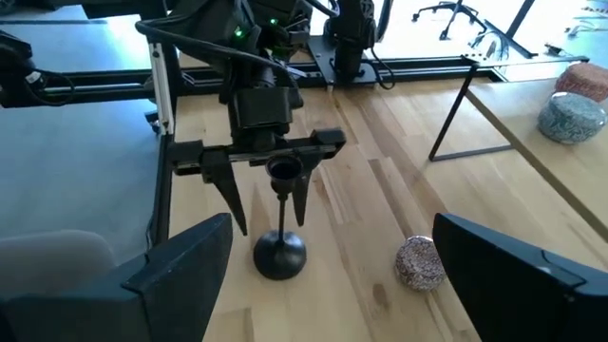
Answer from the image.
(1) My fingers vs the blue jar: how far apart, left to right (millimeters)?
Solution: right 291 millimetres
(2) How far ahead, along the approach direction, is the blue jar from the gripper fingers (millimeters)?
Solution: around 253 millimetres
